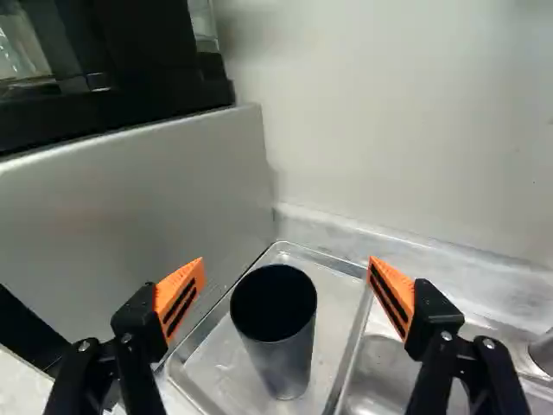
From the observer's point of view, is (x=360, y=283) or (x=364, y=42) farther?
(x=360, y=283)

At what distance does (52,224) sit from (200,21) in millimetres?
308

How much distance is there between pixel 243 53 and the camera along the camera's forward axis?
38.2 centimetres

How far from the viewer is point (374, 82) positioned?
30.7 centimetres

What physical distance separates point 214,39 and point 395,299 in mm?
398

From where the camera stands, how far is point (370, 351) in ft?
1.08

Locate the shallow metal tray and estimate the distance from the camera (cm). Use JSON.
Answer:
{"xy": [333, 275], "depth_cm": 43.9}

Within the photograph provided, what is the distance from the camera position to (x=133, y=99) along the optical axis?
21.2 centimetres

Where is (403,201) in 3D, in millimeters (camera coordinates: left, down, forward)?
(-215, -27, 373)

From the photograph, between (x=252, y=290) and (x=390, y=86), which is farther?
(x=390, y=86)

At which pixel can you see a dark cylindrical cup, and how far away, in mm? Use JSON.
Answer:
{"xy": [295, 364], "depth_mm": 213}

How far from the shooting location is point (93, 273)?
0.636 feet

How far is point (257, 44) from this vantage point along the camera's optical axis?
0.36 metres

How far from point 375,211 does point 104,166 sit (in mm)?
410

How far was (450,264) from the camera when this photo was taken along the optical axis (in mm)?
358

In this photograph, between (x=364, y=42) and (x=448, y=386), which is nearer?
(x=448, y=386)

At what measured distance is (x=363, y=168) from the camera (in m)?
0.38

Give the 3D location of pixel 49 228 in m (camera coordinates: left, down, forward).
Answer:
(0.186, 0.009, 0.159)

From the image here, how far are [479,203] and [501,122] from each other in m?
0.12
